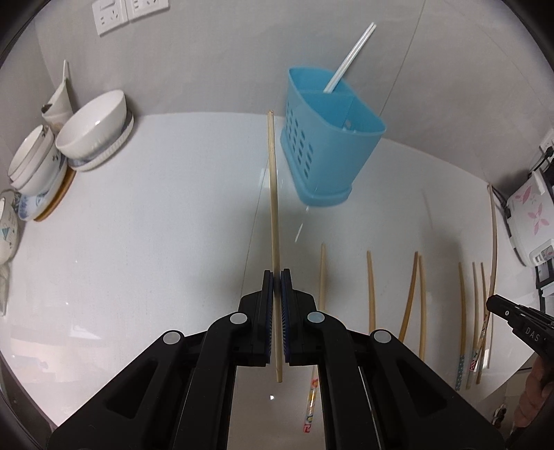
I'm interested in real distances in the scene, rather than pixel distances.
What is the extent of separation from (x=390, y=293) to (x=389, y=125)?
12.57 inches

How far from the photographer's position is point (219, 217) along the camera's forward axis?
276mm

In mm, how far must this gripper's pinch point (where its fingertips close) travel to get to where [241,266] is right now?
126

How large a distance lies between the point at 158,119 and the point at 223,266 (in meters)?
0.36

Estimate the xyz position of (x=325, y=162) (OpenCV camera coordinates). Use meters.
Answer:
(0.056, -0.071, 0.218)

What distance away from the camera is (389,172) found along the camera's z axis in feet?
1.11

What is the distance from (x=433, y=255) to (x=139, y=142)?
573 millimetres

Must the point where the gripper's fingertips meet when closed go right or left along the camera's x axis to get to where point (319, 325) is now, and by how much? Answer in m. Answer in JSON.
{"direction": "right", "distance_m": 0.017}

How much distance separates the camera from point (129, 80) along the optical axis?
28.4 cm

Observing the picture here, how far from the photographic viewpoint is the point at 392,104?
302 millimetres

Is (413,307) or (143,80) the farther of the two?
(143,80)

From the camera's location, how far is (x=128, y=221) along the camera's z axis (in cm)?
26.4

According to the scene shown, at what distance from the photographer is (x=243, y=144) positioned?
0.34m

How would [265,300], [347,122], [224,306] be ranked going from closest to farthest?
1. [265,300]
2. [224,306]
3. [347,122]

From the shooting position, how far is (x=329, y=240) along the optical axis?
10.72 inches

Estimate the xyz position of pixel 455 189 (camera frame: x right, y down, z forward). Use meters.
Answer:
(0.405, -0.085, 0.344)

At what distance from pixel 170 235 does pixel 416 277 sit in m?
0.35

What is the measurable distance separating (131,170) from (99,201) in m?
0.08

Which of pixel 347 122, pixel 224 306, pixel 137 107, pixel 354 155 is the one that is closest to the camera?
pixel 354 155

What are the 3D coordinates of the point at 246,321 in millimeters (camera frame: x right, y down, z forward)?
(-11, 36, 76)

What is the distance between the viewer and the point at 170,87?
317 millimetres

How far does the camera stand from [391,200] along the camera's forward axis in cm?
31.0

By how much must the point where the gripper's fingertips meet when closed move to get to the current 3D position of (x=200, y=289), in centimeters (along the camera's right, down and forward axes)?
(-8.6, 3.8, 10.3)

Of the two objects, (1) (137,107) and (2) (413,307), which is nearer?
(2) (413,307)

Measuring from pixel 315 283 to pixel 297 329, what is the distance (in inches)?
6.95

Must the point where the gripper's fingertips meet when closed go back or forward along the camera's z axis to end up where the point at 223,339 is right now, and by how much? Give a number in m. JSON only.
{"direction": "back", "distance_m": 0.064}

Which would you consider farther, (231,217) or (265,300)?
(231,217)
